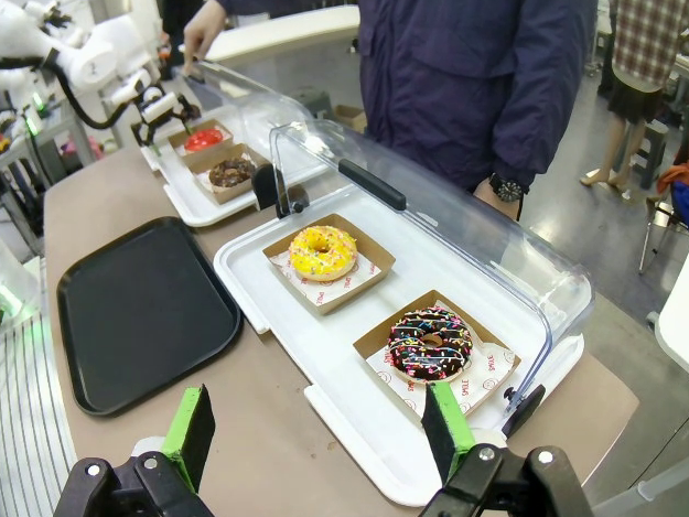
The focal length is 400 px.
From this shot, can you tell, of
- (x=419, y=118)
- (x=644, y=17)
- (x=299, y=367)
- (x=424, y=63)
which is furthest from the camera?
(x=644, y=17)

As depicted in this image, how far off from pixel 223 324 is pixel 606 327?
1441 mm

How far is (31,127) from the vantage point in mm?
1165

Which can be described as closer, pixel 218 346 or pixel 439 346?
pixel 439 346

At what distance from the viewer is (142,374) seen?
1.465 ft

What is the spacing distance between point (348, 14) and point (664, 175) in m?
1.618

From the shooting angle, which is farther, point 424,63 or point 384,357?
point 424,63

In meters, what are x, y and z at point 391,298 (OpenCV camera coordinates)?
(0.059, 0.049, 0.496)

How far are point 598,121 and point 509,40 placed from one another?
2.826 m

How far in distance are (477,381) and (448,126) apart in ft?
1.337

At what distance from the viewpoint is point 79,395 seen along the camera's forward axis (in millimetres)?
418

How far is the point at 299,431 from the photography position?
1.268 ft

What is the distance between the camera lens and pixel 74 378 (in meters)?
0.437

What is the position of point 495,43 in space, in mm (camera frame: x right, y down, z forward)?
(218, -312, 492)

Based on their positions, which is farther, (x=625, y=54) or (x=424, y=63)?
(x=625, y=54)

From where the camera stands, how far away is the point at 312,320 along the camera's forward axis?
1.581ft

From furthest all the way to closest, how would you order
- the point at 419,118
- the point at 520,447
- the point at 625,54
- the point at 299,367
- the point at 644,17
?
the point at 625,54 → the point at 644,17 → the point at 419,118 → the point at 299,367 → the point at 520,447

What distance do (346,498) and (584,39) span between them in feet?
2.117

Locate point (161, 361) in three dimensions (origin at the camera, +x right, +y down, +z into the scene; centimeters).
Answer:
(-23.2, 12.9, 45.9)

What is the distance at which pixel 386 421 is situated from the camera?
1.255ft

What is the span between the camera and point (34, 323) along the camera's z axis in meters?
0.669

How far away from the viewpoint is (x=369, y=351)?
0.432 m

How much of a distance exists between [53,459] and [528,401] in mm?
694
